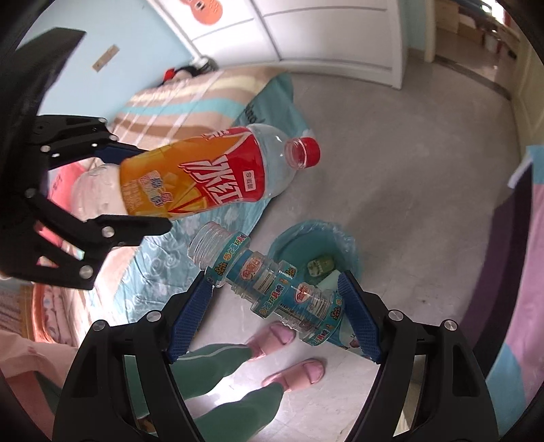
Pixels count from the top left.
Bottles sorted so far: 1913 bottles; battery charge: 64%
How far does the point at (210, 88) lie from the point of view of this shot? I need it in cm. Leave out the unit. 55.5
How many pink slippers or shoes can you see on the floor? I can see two pink slippers or shoes.
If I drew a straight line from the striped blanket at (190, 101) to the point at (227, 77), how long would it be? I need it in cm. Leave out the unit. 15.2
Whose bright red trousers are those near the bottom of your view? The trousers in view are green, not red, and I can't tell who is wearing them.
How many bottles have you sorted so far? 1913 bottles
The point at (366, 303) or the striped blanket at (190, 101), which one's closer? point at (366, 303)
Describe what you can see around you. I'm looking down at a grey floor in what looks like a bedroom, with striped bedding on the left and more pastel fabric at the right edge. Black grippers are near an orange bottle and a teal and purple bottle, with a round pale teal bin on the floor beyond them. Someone in green trousers and pink footwear is standing near the bottom.
